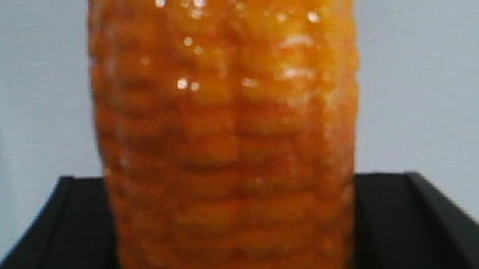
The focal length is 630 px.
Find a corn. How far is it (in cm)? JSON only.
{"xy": [224, 54], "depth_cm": 8.1}
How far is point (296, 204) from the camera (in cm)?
8.5
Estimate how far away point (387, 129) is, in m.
0.238
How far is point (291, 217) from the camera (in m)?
0.085
